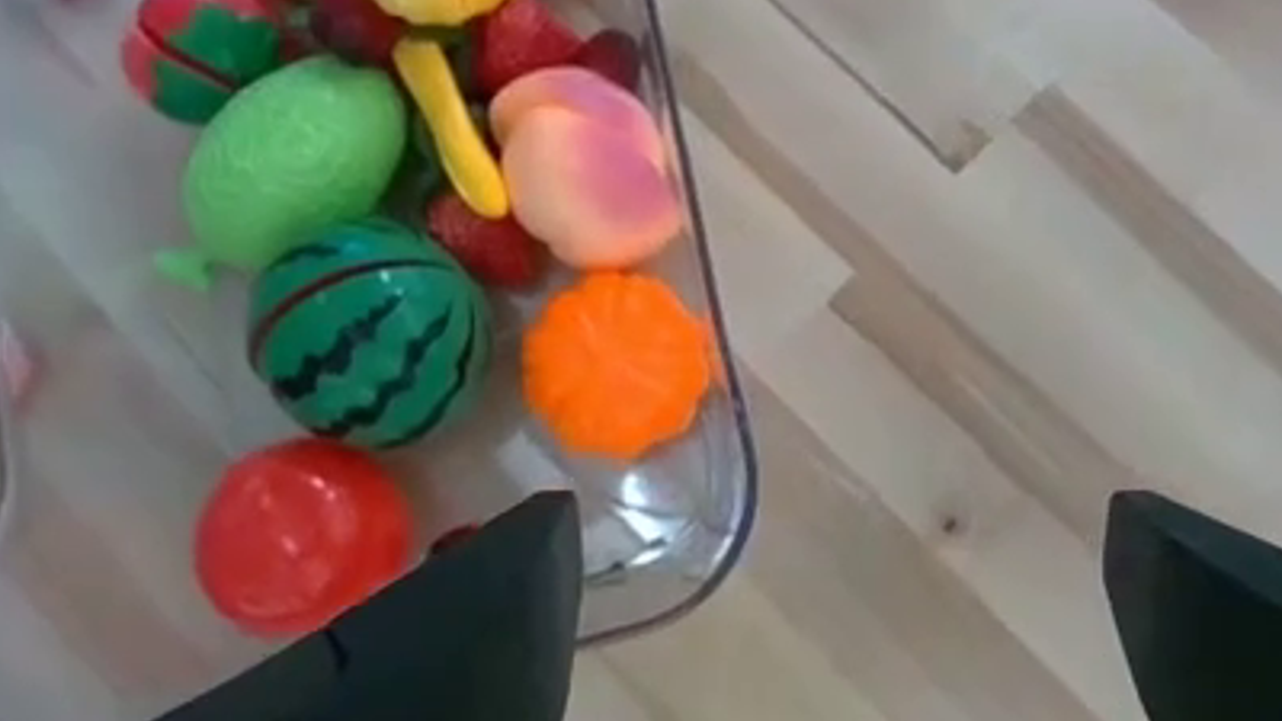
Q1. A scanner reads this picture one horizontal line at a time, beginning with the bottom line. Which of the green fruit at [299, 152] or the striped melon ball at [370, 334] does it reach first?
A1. the striped melon ball

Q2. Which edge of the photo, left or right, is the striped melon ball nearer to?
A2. left

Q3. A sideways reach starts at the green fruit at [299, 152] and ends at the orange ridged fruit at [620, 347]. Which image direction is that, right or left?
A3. right

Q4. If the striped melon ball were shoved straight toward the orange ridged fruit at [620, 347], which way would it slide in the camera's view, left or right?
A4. right

